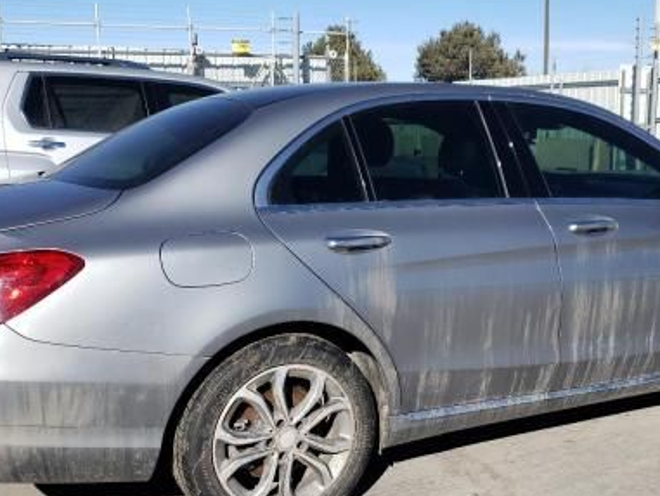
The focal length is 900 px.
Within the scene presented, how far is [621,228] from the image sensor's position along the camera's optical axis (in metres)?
3.79

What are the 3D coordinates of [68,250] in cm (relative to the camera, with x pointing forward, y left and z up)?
(291, 82, -1)

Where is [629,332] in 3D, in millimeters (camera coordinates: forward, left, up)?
(3808, -1292, -360)

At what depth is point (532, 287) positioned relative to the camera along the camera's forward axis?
11.7 ft

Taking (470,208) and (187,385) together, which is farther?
(470,208)

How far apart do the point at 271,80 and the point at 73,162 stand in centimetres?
1958

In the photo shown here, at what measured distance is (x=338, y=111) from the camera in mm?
3497

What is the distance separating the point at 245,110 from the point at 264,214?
535 millimetres

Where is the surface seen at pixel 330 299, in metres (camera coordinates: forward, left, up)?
(3.16, 0.00, -0.18)

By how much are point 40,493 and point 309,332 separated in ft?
4.47

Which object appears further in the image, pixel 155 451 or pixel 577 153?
pixel 577 153

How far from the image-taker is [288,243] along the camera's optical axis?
10.3ft

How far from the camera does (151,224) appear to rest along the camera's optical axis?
9.96 ft

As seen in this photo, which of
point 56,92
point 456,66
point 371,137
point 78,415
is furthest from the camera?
point 456,66

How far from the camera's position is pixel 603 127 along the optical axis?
406 centimetres

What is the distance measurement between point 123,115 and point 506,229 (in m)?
4.67

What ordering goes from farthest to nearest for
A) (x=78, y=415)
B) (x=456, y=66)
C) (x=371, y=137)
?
(x=456, y=66), (x=371, y=137), (x=78, y=415)

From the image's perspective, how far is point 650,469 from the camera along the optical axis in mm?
3690

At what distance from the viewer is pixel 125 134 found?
3979mm

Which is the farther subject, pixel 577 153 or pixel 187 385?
pixel 577 153

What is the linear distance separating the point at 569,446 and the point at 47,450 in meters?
2.24

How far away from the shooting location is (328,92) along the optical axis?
142 inches

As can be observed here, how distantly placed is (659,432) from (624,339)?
626mm
